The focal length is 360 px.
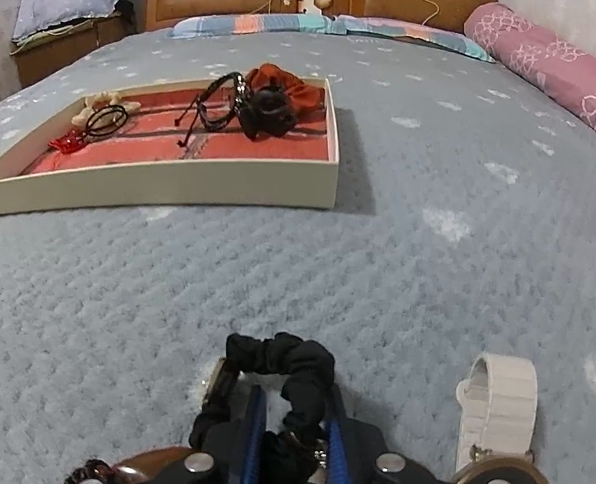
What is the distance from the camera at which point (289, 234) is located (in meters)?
0.218

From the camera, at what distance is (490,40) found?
46.67 inches

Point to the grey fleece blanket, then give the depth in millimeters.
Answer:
(351, 279), 190 millimeters

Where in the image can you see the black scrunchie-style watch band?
(286, 379)

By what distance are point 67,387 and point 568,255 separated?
0.325 m

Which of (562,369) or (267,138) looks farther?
(267,138)

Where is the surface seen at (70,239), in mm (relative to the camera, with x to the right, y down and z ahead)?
(-156, -7, 215)

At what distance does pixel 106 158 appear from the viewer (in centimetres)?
31.0

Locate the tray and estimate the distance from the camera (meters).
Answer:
(151, 188), 0.233 meters

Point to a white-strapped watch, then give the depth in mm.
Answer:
(498, 414), 100 mm

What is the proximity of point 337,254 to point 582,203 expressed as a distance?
28.6 centimetres

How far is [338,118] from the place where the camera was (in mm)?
396

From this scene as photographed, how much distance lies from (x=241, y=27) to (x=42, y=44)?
1.130 meters

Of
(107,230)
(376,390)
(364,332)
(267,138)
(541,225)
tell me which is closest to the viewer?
(376,390)

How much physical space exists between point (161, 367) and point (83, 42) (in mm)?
1899

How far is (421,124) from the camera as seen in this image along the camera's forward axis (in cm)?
40.0

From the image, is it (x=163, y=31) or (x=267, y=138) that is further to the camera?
(x=163, y=31)

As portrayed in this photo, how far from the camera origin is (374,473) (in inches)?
2.54

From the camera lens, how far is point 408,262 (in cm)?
20.3

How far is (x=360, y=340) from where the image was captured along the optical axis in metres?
0.160

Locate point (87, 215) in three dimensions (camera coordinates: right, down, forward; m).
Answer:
(-0.154, -0.025, 0.236)
